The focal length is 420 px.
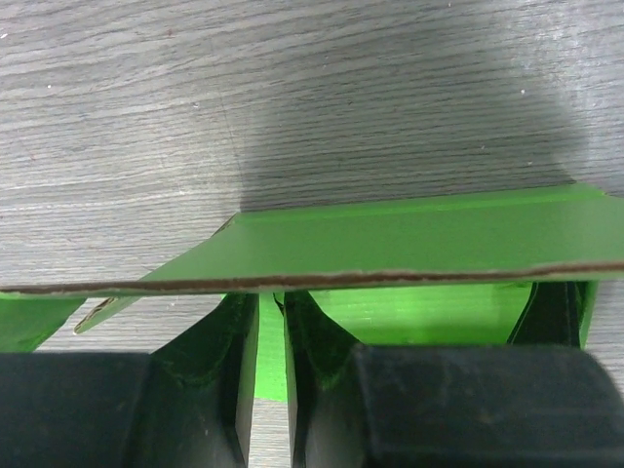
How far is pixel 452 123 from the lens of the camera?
0.497 ft

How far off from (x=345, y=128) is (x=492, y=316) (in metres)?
0.098

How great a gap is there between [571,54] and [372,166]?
7.0 cm

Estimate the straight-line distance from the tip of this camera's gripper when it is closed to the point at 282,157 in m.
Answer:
0.050

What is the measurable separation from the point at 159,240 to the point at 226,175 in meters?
0.046

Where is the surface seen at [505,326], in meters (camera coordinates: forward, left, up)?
(0.181, -0.080, -0.038)

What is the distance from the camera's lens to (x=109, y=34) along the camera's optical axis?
0.470ft

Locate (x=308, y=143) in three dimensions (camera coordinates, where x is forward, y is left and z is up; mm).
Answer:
(158, 2, 34)

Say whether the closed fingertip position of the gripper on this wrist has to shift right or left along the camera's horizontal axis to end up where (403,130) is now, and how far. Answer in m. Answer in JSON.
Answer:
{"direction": "right", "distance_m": 0.048}

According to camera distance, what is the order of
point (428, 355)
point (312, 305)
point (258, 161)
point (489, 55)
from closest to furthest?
point (428, 355)
point (312, 305)
point (489, 55)
point (258, 161)

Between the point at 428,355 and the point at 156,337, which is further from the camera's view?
the point at 156,337

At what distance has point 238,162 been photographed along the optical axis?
0.163 metres

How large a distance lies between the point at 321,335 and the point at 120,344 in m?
0.167

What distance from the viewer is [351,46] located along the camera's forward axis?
14.1 cm

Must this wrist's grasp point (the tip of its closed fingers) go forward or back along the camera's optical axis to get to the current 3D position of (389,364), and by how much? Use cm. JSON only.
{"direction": "back", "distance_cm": 11.5}

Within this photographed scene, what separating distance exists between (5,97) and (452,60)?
168mm

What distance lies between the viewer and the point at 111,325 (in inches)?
8.23

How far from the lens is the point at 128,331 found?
210 mm

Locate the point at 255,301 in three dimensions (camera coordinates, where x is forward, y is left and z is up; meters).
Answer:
(0.127, 0.017, -0.021)

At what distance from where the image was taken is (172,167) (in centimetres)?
16.6

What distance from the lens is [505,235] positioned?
0.293 ft

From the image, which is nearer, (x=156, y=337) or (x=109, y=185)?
(x=109, y=185)

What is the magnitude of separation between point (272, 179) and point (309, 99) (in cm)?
3.4

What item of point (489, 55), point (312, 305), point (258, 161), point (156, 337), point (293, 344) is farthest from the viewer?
point (156, 337)

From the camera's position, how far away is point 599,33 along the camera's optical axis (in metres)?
0.136

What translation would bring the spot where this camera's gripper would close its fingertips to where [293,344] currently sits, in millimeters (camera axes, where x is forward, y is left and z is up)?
(-61, -11, -4)

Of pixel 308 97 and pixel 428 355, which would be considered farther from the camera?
pixel 308 97
